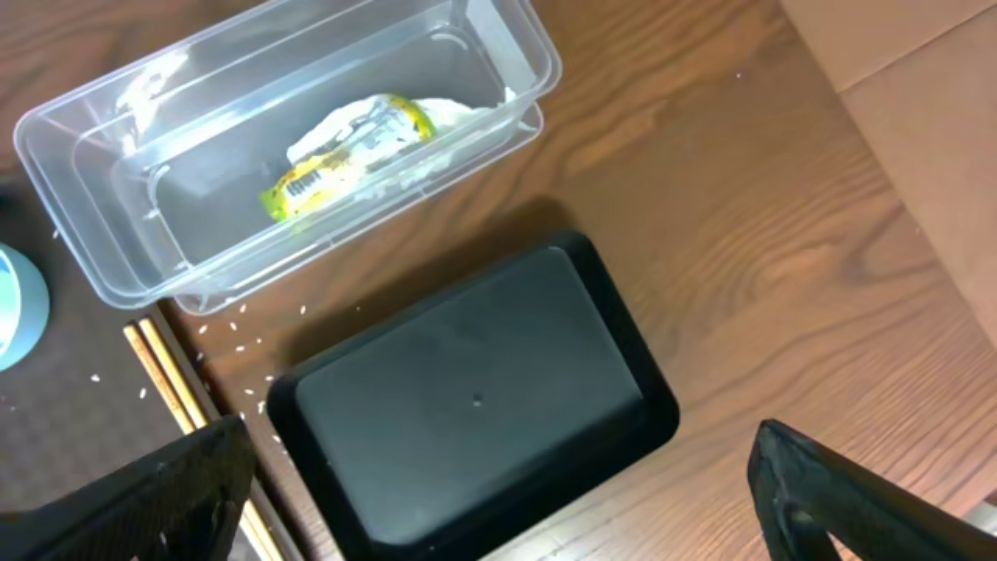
Q1. quick one: does the light blue bowl seen at (28, 304) move right or left to get to the black tray seen at (472, 412)?
A1. Right.

Q2. Does moving the gripper forward 50 cm result in the fingertips stopping short of the light blue bowl seen at (28, 304)? True or false?
A2. False.

